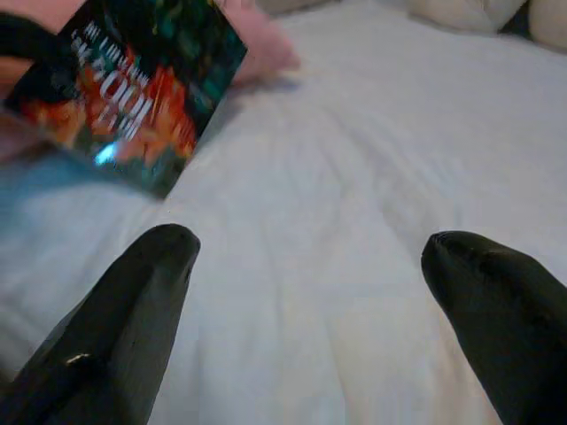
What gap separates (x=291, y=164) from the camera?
36.4cm

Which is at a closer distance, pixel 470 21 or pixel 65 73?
pixel 65 73

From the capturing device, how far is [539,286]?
67mm

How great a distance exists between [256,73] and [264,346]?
359 mm

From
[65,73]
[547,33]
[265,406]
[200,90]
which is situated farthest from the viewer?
[547,33]

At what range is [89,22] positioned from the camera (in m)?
0.280

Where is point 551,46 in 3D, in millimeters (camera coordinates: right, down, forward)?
(649, -395, 865)

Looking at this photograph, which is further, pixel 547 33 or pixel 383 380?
pixel 547 33

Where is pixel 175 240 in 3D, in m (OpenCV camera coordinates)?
(-0.026, 0.008, 0.089)

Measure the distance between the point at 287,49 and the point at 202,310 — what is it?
36.4cm

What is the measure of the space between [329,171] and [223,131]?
12.5 centimetres

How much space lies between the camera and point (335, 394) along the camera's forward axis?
0.697 feet

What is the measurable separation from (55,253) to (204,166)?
0.465 ft

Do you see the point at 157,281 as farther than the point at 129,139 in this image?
No

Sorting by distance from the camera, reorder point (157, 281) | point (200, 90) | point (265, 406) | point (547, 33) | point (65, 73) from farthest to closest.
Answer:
point (547, 33) > point (200, 90) > point (65, 73) > point (265, 406) > point (157, 281)

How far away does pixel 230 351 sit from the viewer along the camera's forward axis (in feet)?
0.743

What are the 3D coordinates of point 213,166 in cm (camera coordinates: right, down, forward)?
(-6.6, -4.2, 34.8)

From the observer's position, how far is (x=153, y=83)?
323mm

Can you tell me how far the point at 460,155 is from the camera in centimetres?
41.9

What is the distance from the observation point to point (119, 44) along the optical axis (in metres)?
0.299

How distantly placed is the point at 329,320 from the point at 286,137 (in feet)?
0.738

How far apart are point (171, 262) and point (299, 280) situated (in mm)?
187

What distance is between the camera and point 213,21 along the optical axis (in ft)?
1.185
